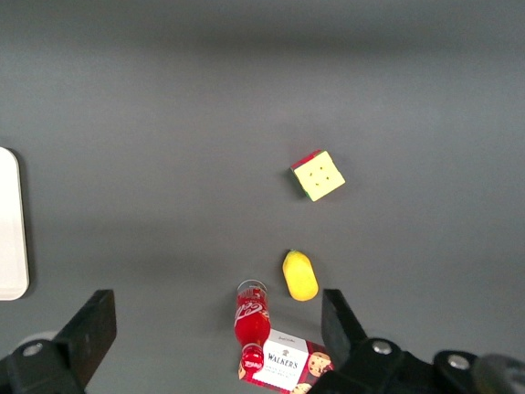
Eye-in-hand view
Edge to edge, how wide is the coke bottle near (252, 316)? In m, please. 0.05 metres
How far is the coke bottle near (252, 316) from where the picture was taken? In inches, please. 19 inches
